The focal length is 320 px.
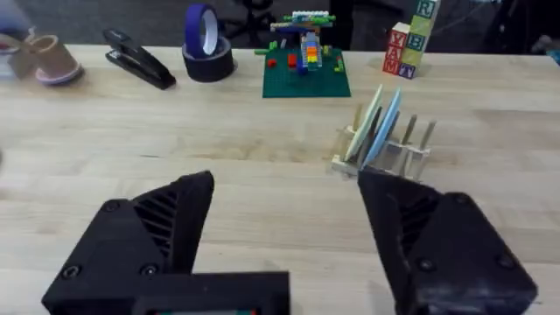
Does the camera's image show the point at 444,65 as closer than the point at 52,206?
No

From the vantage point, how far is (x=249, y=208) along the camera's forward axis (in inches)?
16.86

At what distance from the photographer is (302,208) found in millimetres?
427

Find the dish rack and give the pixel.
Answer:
(385, 148)

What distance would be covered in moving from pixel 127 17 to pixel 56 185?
8.986 ft

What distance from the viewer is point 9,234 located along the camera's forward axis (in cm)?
40.8

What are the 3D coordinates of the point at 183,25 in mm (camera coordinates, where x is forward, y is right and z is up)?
(2592, -814, 1031)

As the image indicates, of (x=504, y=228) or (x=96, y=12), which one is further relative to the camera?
(x=96, y=12)

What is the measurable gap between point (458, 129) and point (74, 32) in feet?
9.733

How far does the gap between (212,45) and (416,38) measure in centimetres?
37.5

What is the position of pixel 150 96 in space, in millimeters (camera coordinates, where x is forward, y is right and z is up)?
(590, -245, 104)

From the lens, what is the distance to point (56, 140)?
518mm

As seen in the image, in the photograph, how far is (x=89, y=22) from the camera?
105.31 inches

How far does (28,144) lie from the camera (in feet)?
1.679

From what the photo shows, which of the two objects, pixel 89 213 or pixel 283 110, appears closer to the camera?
pixel 89 213

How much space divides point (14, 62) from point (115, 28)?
2308mm

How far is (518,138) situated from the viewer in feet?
1.663

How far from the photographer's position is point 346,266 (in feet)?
1.231
